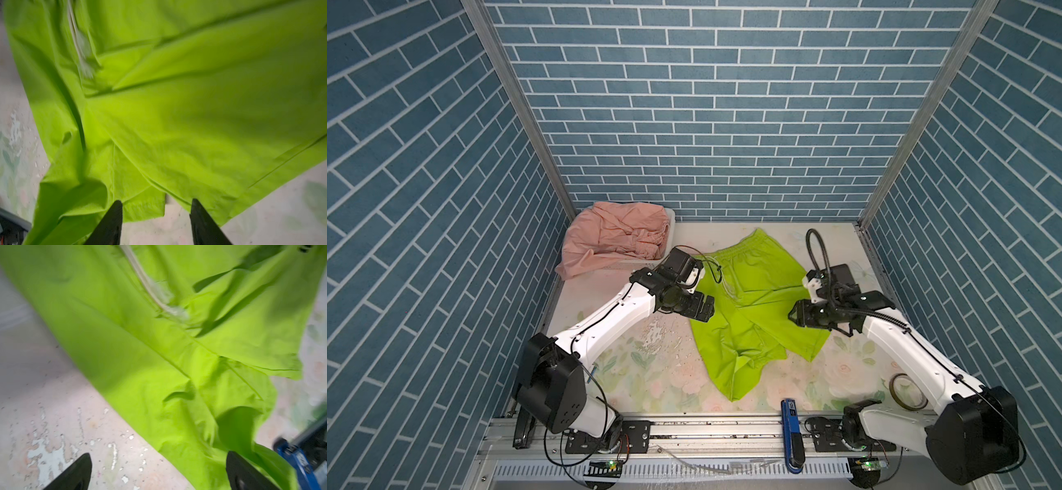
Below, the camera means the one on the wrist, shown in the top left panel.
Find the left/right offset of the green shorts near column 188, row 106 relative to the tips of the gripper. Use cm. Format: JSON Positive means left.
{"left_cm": -4.5}

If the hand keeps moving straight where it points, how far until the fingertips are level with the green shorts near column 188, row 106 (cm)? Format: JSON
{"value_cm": 10.2}

